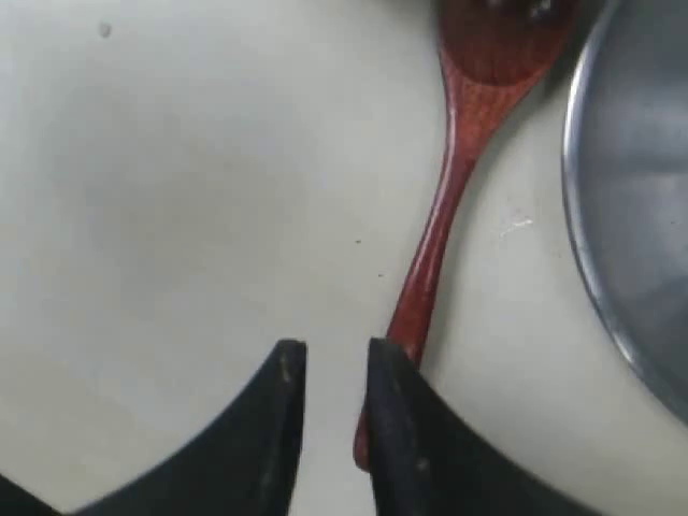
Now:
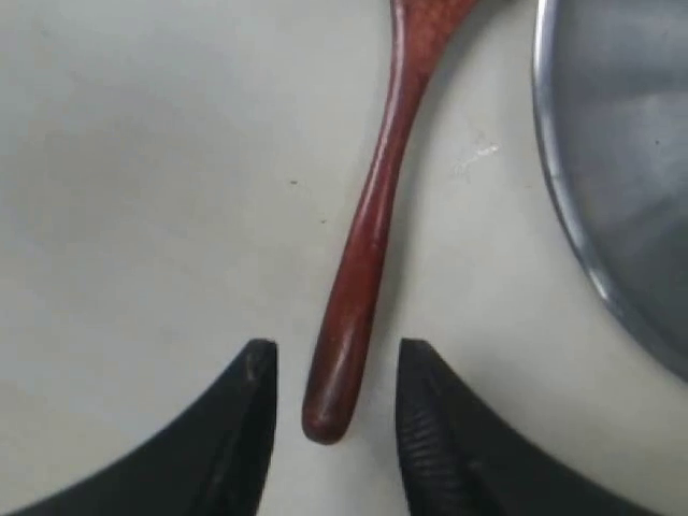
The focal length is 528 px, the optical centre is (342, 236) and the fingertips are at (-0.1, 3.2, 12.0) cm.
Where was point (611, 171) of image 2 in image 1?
[631, 246]
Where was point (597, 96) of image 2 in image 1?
[618, 173]
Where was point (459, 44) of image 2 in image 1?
[501, 137]
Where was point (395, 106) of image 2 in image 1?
[446, 185]
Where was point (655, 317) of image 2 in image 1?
[673, 379]
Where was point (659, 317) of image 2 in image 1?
[677, 379]
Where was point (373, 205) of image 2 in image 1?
[425, 264]
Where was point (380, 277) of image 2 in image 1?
[428, 325]
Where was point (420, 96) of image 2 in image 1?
[468, 177]
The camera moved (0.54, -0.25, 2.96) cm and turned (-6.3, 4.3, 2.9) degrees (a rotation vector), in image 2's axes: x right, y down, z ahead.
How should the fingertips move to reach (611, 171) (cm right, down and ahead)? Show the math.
Same point in image 1: (631, 246)
Lens distortion: small
With the camera's turn undone = (631, 246) rotated by (6.3, -4.3, -2.9) degrees = (581, 175)
Shift in x = 581 - 611 = -30 px
Pixels from centre = 581 - 342 = 239 px
Depth = (focal length * move right - pixels from centre * move ahead) / shift = (528 * 0.54 - 239 * 2.96) / (-30) = (285.12 - 707.44) / (-30) = -422.32 / (-30) = 14.1 cm
Right of the camera = (x - centre x) * depth / focal length = (611 - 342) * 14.1 / 528 = 7.2 cm
Down from the camera = (y - centre y) * depth / focal length = (171 - 236) * 14.1 / 528 = -1.7 cm
From the fingertips = (right, down, depth) - fingertips = (7.2, -1.7, 14.1) - (-0.1, 3.2, 12.0) = (7.3, -4.9, 2.1) cm
Would closing now pinch that exact spot? no
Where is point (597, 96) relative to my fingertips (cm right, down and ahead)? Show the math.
Same point in image 1: (618, 173)
Lens distortion: small
With the camera's turn undone = (618, 173) rotated by (6.3, -4.3, -2.9) degrees = (569, 104)
Shift in x = 569 - 597 = -28 px
Pixels from centre = 569 - 342 = 227 px
Depth = (focal length * move right - pixels from centre * move ahead) / shift = (528 * 0.54 - 227 * 2.96) / (-28) = (285.12 - 671.92) / (-28) = -386.8 / (-28) = 13.8 cm
Right of the camera = (x - centre x) * depth / focal length = (597 - 342) * 13.8 / 528 = 6.7 cm
Down from the camera = (y - centre y) * depth / focal length = (96 - 236) * 13.8 / 528 = -3.7 cm
From the fingertips = (right, down, depth) - fingertips = (6.7, -3.7, 13.8) - (-0.1, 3.2, 12.0) = (6.8, -6.9, 1.8) cm
Would closing now pinch that exact spot? no
